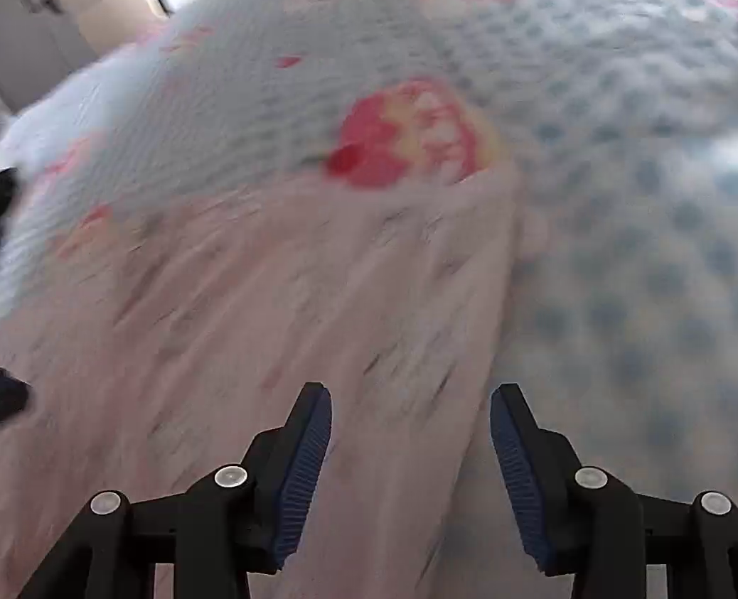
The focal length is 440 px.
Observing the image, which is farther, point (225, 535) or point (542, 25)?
point (542, 25)

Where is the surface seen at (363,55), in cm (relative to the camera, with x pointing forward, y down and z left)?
(40.0, -24.8, 1.0)

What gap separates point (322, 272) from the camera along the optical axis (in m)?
0.251

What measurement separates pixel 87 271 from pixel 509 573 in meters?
0.420

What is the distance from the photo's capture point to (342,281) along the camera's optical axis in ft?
0.794

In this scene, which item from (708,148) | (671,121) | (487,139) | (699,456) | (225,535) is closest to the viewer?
(225,535)

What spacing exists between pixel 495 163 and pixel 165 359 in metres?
0.237

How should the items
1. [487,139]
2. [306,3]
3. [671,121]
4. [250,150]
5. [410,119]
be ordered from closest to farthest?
1. [671,121]
2. [487,139]
3. [410,119]
4. [250,150]
5. [306,3]

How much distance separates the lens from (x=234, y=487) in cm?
7.6

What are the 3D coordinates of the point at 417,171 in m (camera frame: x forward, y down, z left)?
(0.266, -0.080, -0.030)

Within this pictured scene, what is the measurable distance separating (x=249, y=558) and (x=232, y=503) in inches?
0.44

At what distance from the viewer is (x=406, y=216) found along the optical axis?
0.251 meters

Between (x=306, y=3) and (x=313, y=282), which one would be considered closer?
(x=313, y=282)

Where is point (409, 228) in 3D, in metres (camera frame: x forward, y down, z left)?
(0.245, -0.040, -0.022)

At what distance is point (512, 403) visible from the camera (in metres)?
0.100

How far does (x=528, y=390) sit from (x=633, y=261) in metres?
0.082

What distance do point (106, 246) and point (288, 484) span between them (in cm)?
39.0

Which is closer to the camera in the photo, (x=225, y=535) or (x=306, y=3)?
(x=225, y=535)

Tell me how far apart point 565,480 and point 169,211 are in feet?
1.231

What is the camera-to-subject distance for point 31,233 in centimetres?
51.2

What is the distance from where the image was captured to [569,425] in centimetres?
15.1

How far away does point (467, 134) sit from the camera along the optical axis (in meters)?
0.264

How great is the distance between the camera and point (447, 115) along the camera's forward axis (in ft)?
0.922
